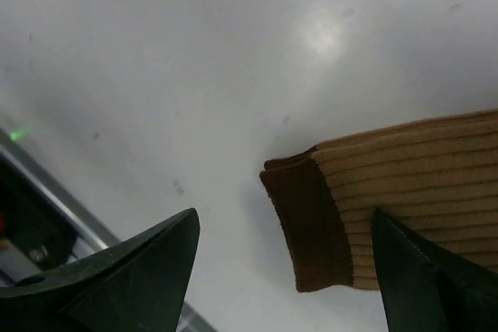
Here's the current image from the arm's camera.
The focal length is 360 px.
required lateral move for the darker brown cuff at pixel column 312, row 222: Right
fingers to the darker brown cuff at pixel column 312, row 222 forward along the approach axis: 1 cm
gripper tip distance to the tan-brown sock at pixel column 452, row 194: 7 cm
